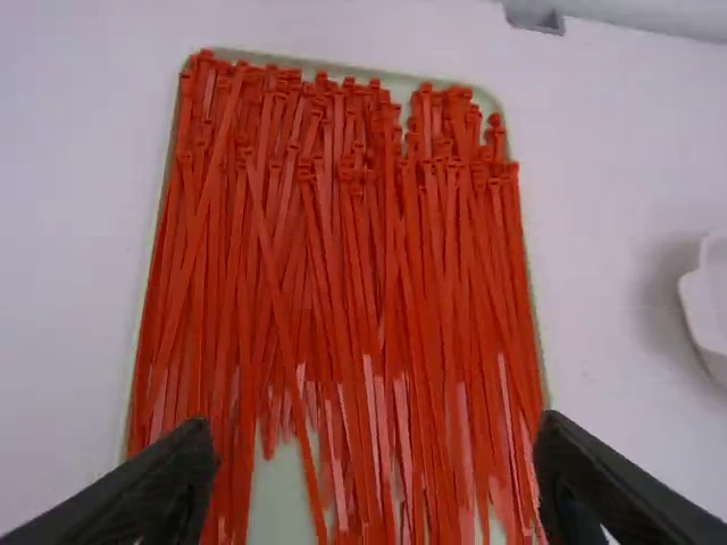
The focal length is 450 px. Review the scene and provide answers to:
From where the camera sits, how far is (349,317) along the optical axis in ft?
0.95

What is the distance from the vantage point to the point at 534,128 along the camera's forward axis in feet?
1.31

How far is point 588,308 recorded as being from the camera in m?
0.34

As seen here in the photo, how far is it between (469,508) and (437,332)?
109mm

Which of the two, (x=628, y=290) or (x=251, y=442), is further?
(x=628, y=290)

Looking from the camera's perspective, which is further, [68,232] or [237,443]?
[68,232]

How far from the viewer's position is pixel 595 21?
0.48m

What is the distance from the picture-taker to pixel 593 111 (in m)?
0.42

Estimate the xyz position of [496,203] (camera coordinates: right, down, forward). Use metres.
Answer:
(0.096, -0.057, 0.344)

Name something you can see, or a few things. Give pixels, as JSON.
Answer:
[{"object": "red cable ties", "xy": [342, 284]}]

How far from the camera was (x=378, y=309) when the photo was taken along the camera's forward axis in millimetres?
299

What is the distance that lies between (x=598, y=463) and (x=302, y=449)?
0.22 meters

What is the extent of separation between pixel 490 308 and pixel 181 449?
0.27 m

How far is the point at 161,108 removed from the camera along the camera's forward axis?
322 mm

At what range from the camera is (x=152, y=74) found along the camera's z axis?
0.33 meters

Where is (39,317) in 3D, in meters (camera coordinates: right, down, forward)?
(-0.195, 0.024, 0.257)

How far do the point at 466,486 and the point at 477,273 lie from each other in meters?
0.14

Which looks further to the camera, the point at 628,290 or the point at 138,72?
the point at 628,290
